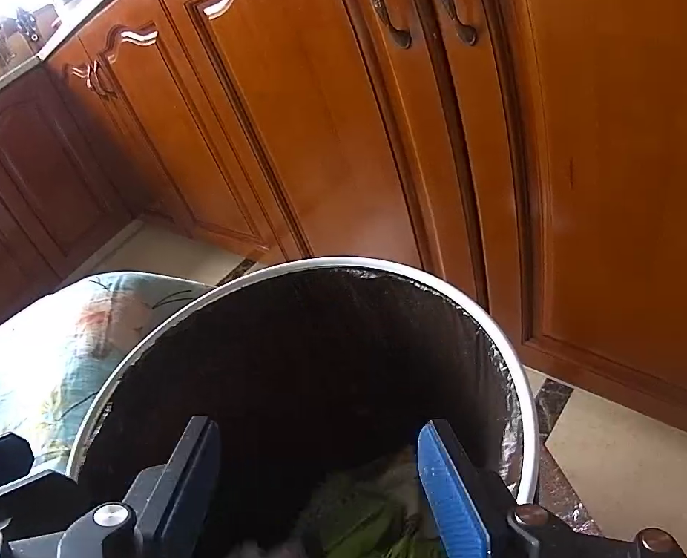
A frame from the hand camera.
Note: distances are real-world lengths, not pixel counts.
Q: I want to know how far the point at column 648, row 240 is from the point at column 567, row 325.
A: 7.6 inches
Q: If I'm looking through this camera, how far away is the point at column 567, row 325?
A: 22.1 inches
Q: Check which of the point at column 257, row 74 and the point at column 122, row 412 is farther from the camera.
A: the point at column 257, row 74
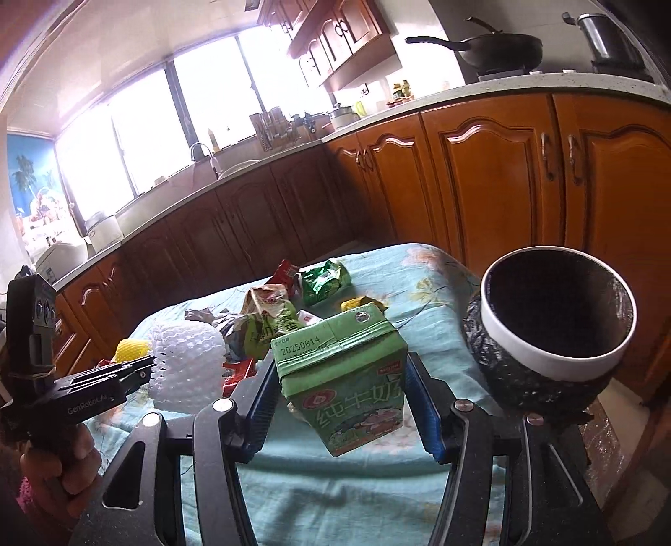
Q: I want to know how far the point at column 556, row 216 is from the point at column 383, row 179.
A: 31.5 inches
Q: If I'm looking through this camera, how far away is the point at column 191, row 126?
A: 62.3 inches
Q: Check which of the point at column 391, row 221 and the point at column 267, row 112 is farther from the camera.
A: the point at column 267, row 112
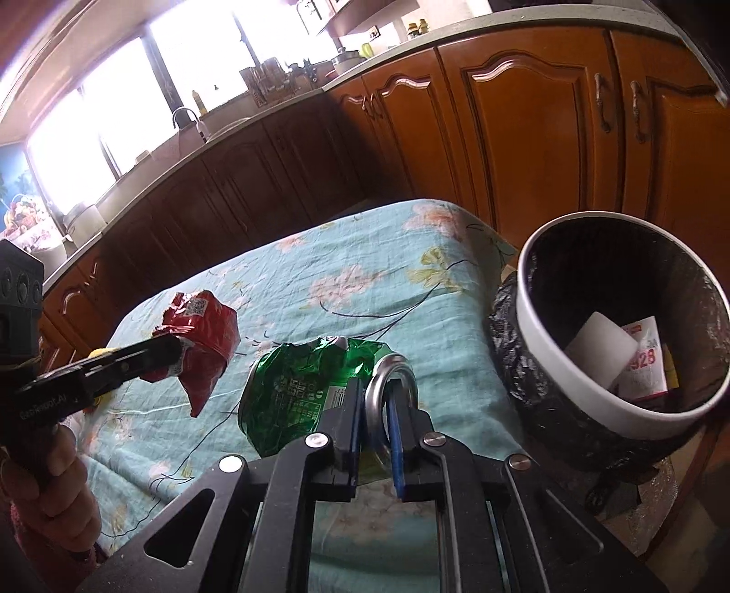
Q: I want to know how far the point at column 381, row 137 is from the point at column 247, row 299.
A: 39.4 inches
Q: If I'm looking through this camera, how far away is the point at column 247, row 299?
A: 13.6 inches
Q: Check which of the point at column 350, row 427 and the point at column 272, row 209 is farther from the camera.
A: the point at column 272, row 209
